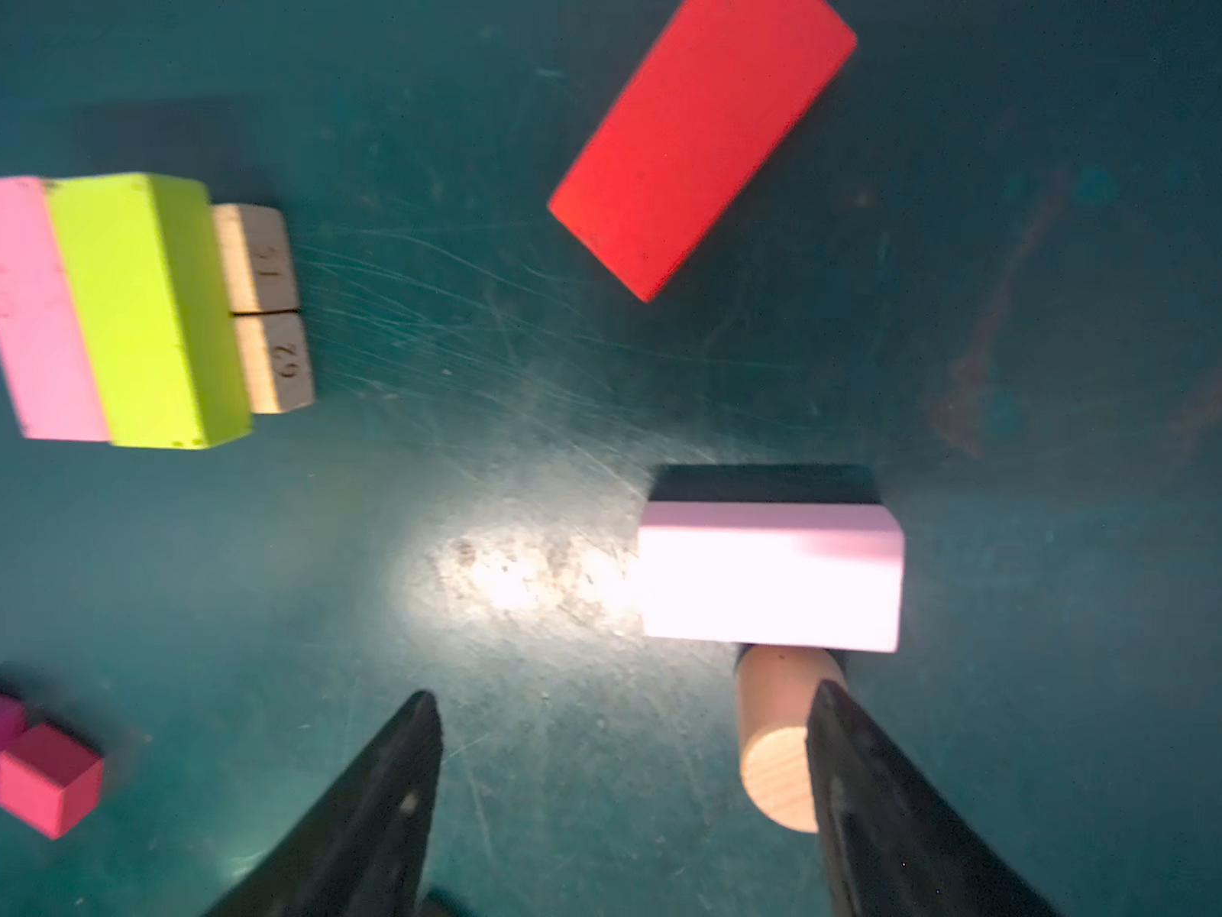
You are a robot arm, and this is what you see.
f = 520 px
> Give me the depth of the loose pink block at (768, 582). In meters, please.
0.122 meters or so.
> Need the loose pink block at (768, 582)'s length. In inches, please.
Around 2.4 inches long.
